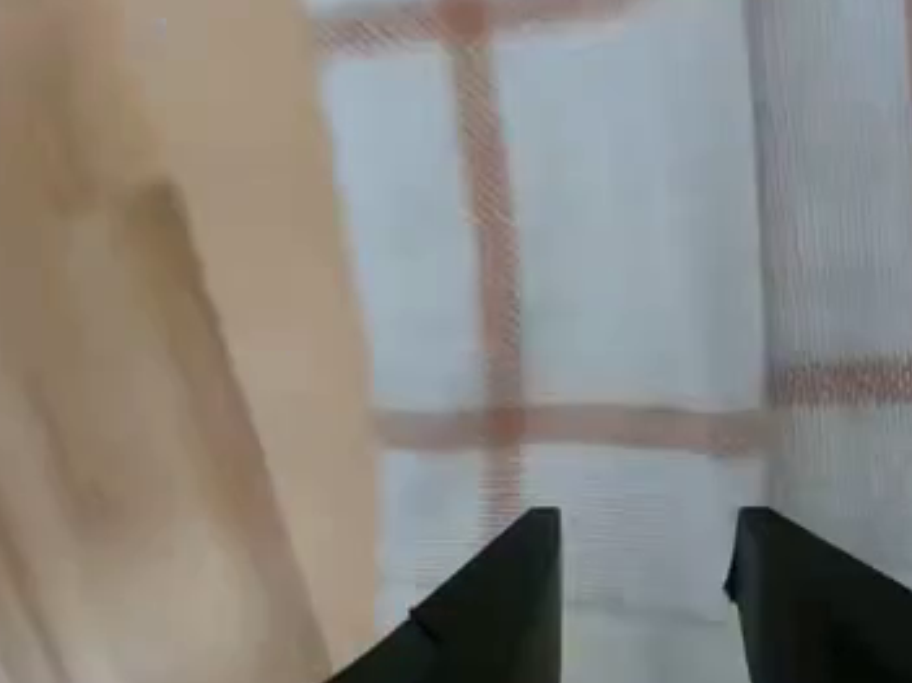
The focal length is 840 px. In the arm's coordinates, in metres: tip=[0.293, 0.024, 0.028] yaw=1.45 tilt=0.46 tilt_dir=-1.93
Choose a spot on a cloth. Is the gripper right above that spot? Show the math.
Cloth: pixel (879, 232)
Spot straight below the gripper: (741, 456)
Error right in the picture ≈ 0.019 m
Error up in the picture ≈ 0.039 m
Picture right, in the arm's axes = (cos(yaw), sin(yaw)) = (cos(1.45), sin(1.45)) = (0.121, 0.993)
Picture up, in the arm's axes = (-sin(yaw), cos(yaw)) = (-0.993, 0.121)
Move = error right × picture right + error up × picture up = 0.019 × (0.121, 0.993) + 0.039 × (-0.993, 0.121) = (-0.036, 0.024) m
New position = tip + move = (0.293, 0.024) + (-0.036, 0.024) = (0.257, 0.048) m
Length of the move = √((-0.036)² + 0.024²) = 0.043 m
Lined up (within 0.02 m)? 0.043 ≥ 0.02, so no
